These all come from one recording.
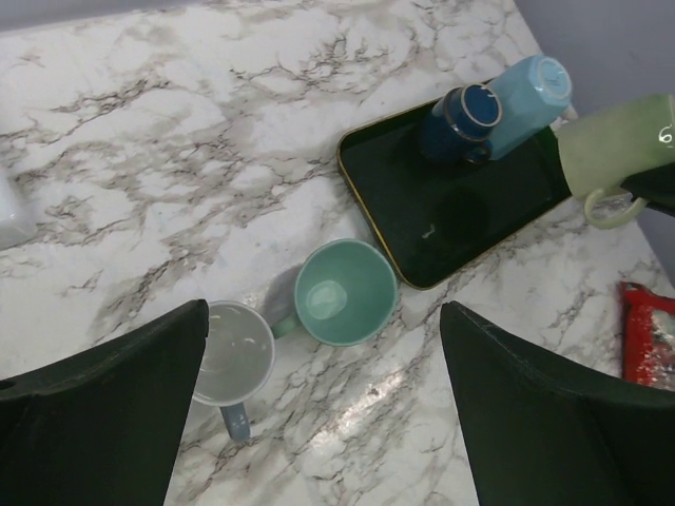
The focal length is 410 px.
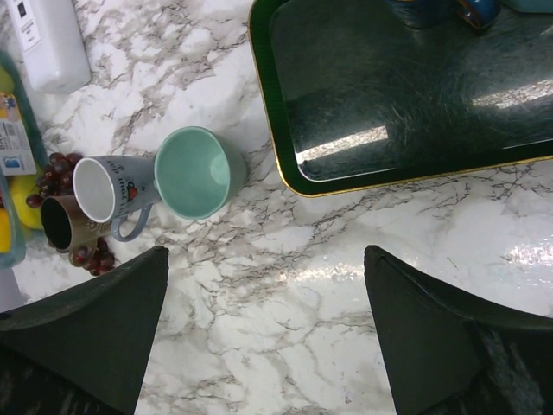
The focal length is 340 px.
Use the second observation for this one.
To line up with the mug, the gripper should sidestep left.
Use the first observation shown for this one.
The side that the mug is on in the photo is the right.
